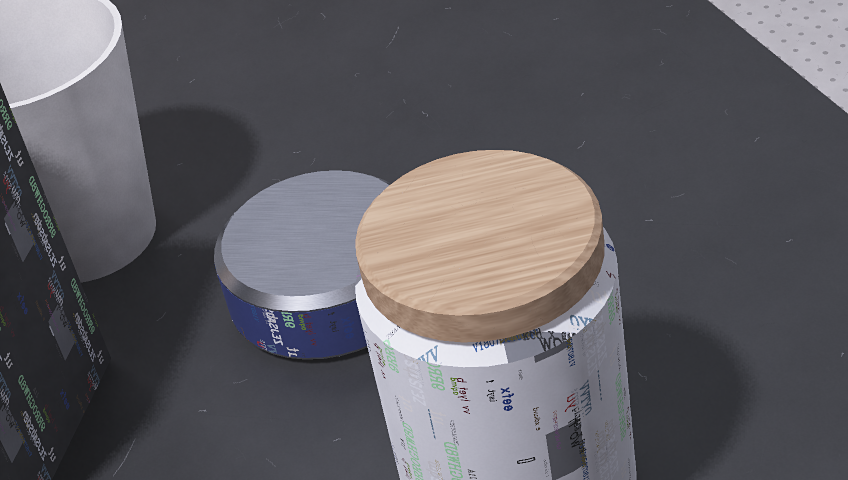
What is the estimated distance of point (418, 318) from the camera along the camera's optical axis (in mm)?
450

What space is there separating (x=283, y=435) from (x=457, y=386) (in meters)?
0.151

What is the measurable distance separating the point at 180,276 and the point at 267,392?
0.286 ft

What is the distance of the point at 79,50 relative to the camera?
679mm

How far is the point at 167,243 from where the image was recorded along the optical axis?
0.690m

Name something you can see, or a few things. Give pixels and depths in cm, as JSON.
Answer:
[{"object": "jar", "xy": [496, 322], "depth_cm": 44.4}]

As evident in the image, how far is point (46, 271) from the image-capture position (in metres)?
0.583

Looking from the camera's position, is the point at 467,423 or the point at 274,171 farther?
the point at 274,171

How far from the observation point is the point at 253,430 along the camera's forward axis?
59.7cm

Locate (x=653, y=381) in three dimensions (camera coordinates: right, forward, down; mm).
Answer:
(87, 585, 54)

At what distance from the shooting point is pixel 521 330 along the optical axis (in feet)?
1.471

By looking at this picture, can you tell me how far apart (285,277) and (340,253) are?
0.024 meters

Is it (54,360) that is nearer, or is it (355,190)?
(54,360)

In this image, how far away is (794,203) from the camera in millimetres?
648

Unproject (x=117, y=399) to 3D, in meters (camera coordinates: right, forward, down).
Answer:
(-0.123, 0.621, 0.064)

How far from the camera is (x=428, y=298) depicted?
0.447 m

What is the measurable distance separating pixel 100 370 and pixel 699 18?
33.9 cm

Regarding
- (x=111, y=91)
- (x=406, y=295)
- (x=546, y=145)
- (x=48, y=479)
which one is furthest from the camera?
(x=546, y=145)
